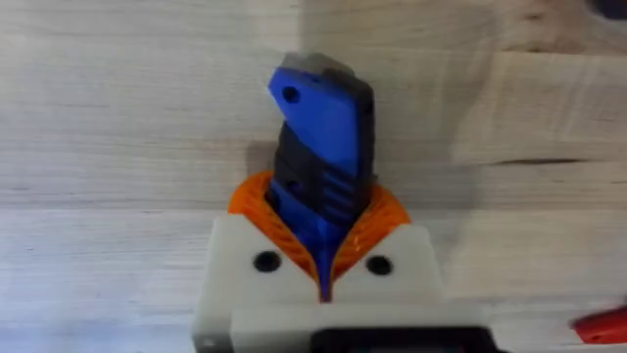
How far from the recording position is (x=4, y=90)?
0.161 m

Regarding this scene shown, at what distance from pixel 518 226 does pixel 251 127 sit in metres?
0.175

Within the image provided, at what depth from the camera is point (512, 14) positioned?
16.0 cm

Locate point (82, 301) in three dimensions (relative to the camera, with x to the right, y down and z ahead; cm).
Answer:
(-15.2, 8.4, 23.1)

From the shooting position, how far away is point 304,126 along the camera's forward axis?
17.4 cm

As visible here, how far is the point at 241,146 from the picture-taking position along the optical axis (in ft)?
0.602

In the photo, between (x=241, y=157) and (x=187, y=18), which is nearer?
(x=187, y=18)

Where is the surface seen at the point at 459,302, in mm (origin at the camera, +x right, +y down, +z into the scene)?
(102, 95, 258)

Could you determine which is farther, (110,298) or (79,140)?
(110,298)

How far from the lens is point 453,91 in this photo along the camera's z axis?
17.7cm

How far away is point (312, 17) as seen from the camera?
0.155 metres

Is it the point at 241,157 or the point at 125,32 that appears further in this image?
the point at 241,157

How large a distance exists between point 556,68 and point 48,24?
230 millimetres

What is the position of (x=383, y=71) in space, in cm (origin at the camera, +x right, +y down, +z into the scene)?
(3.1, -4.7, 16.9)

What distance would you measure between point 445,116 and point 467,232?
84 mm

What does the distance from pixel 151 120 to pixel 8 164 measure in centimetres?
7.8

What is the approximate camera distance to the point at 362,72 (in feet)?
0.553

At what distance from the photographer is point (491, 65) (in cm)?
17.1

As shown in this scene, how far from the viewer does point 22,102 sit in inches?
6.46

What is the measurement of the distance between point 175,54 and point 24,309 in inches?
7.94

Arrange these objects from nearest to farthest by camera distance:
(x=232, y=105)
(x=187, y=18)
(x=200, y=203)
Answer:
1. (x=187, y=18)
2. (x=232, y=105)
3. (x=200, y=203)

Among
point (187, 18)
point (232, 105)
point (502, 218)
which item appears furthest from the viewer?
point (502, 218)

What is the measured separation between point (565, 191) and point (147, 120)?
23.7cm
